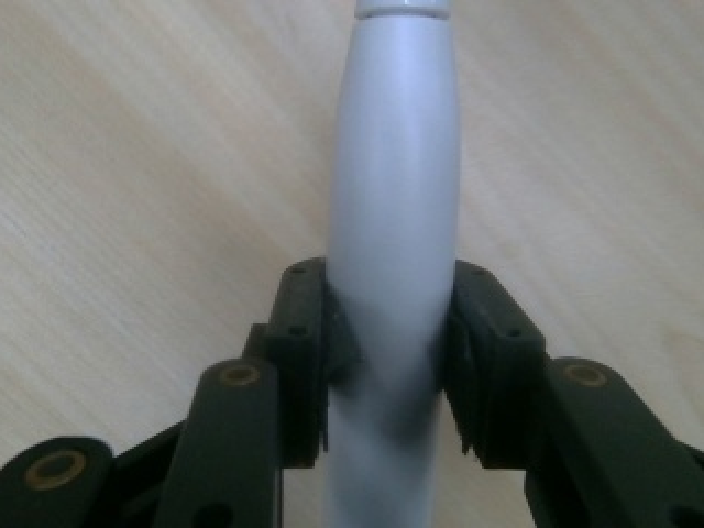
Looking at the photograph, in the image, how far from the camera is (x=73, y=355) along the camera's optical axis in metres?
0.139

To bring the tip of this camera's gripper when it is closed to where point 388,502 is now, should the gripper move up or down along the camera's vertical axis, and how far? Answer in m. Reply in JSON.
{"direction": "down", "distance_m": 0.040}

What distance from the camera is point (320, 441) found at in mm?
77

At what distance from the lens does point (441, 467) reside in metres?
0.146

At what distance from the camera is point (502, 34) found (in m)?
0.129

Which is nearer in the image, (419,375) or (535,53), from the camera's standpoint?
(419,375)

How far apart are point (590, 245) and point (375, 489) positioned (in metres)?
0.092

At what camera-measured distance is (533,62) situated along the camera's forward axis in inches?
5.12

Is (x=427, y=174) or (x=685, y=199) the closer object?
(x=427, y=174)

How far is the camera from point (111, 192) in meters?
0.132

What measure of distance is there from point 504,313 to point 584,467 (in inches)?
1.14

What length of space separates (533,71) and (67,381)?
161 mm

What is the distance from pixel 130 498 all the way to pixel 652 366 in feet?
0.471

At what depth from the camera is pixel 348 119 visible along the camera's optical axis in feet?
0.270

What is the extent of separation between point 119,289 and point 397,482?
0.095 meters

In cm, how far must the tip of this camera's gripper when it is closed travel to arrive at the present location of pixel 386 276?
3.1

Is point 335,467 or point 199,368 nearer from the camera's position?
point 335,467

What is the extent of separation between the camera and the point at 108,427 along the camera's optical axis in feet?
0.468

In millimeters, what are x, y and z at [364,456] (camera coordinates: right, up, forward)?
(2, -37, 91)

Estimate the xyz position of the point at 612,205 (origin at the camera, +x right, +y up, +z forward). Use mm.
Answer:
(73, 16, 136)

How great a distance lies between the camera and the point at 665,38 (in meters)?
0.130

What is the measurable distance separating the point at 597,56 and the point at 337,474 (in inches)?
4.92

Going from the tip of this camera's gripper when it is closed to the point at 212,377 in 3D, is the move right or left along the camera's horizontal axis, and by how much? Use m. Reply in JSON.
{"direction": "left", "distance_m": 0.025}

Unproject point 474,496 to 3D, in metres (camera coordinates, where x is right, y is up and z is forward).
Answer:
(0.038, -0.072, 0.149)

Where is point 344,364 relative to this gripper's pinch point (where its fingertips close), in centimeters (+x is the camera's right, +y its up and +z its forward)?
(-0.7, -1.2, -2.6)
